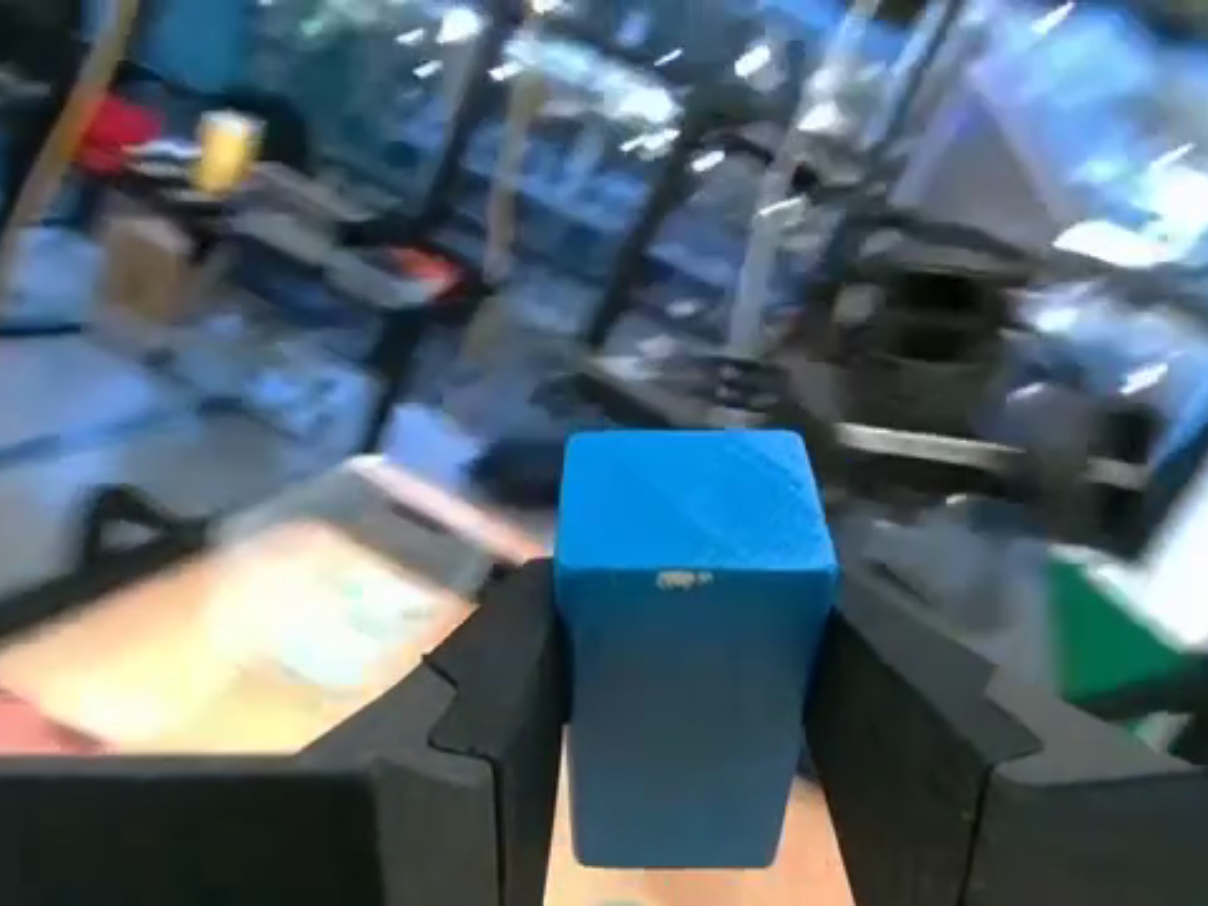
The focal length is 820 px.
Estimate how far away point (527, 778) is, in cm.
7.5
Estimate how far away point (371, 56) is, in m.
3.487
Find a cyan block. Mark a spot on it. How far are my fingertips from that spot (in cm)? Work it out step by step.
Where the fingertips would meet: pixel (687, 602), depth ≈ 11.0 cm
Cyan block: pixel (695, 567), depth ≈ 8.5 cm
Ahead = object depth − fingertip depth = 8.5 − 11.0 = -2.5 cm
Right of the fingertips ≈ -0.1 cm
Down from the fingertips ≈ -0.8 cm
Straight-line distance = √(ahead² + right² + down²) = √((-2.5)² + (-0.1)² + (-0.8)²) = 2.6 cm
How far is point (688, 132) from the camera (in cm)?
114.3
